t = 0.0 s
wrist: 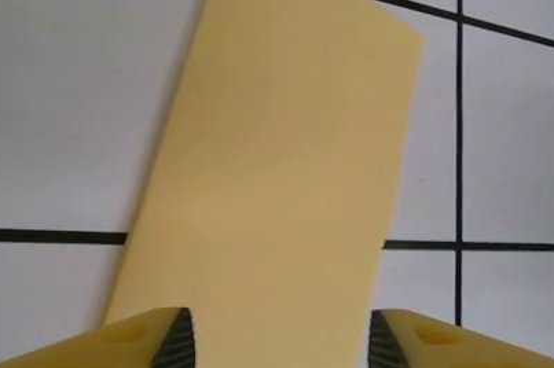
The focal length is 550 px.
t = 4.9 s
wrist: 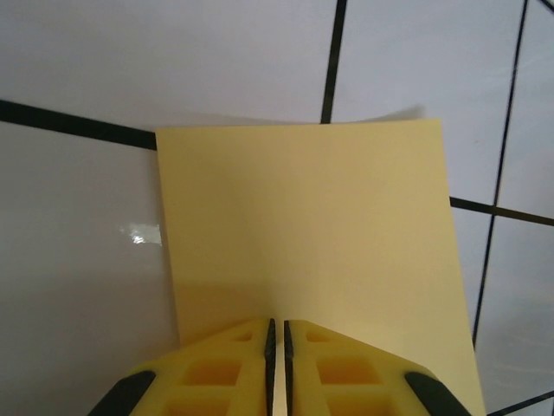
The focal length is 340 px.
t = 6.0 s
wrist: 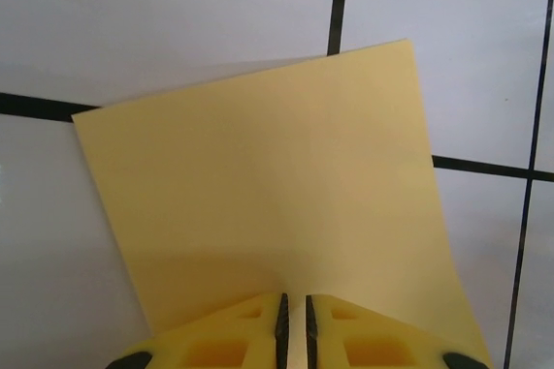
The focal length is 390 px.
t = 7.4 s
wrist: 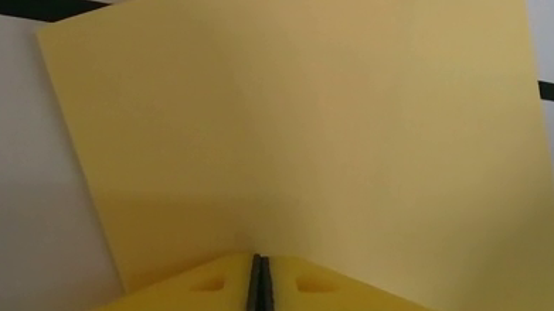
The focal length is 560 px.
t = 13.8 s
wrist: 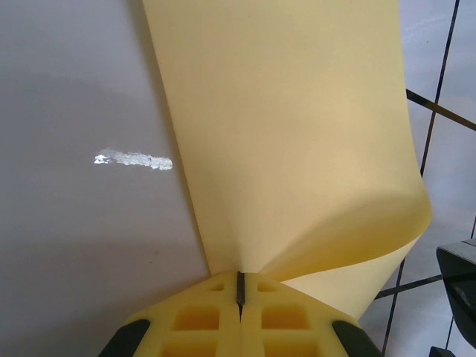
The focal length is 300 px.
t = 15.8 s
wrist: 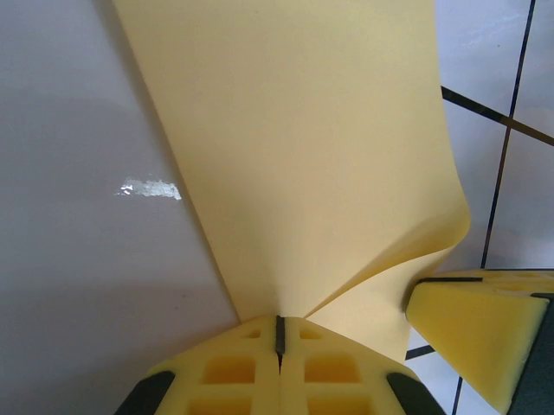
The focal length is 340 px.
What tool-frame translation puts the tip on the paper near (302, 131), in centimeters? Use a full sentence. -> In the end effector's own frame, reaching the paper near (302, 131) takes a move of 0.6 cm to the right, 5.1 cm up and 2.1 cm forward.
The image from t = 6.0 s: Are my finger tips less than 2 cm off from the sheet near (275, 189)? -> No.
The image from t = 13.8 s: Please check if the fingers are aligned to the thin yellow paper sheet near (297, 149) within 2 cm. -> No.
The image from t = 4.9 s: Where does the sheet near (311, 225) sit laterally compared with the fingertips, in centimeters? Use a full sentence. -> Relative to the jaws, the side-to-side position of the sheet near (311, 225) is 0.9 cm to the right.
